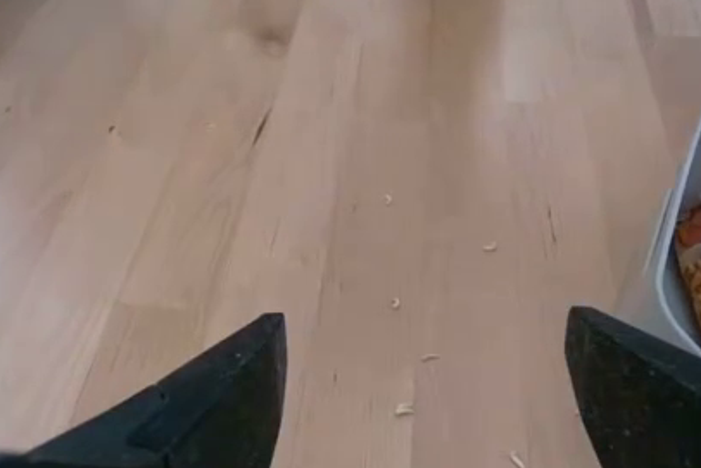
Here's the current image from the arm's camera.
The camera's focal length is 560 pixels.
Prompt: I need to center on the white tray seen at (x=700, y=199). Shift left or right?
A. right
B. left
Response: A

